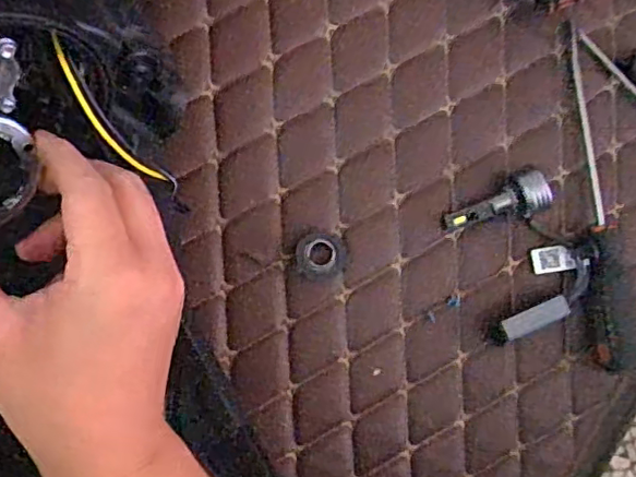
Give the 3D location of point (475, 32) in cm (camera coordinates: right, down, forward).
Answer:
(11.1, -14.5, 45.5)

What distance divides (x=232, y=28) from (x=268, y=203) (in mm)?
121

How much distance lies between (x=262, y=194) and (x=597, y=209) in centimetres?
24.1

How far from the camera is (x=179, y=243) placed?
440mm

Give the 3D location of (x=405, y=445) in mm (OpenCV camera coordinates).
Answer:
(64, 153, 457)

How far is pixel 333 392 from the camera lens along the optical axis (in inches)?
17.77

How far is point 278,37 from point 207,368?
23.5 cm

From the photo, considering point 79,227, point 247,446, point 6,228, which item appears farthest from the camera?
point 247,446

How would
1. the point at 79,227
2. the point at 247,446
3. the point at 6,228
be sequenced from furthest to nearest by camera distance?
the point at 247,446 > the point at 6,228 > the point at 79,227

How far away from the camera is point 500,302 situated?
0.455 m

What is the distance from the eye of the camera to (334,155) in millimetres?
449

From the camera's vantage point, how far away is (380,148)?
0.450 metres

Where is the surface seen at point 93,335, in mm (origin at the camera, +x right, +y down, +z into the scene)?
(-86, 38, 243)

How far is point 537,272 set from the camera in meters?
0.458

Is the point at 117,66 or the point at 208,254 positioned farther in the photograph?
the point at 208,254

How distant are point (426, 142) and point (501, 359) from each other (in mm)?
167

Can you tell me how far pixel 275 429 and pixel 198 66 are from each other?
25.7 centimetres

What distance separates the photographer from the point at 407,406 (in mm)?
457

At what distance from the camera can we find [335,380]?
17.78 inches

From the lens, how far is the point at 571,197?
45.8 centimetres

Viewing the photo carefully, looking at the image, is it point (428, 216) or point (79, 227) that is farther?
point (428, 216)

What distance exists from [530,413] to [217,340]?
0.782 ft

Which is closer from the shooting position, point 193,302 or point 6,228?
point 6,228
